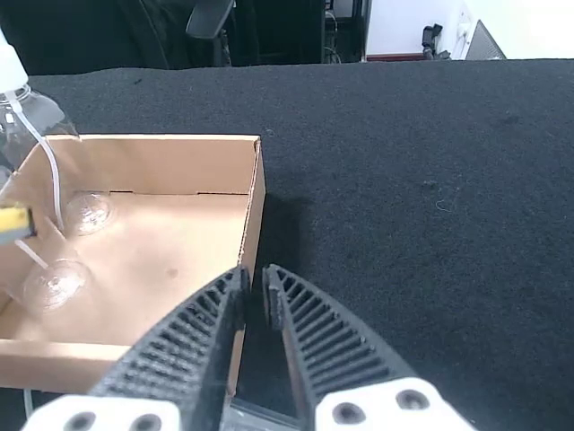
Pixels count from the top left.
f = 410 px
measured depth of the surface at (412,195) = 10.9 in
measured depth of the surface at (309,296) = 4.6 in
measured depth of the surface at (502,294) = 8.9 in
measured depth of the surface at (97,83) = 15.5 in
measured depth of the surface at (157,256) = 10.2 in
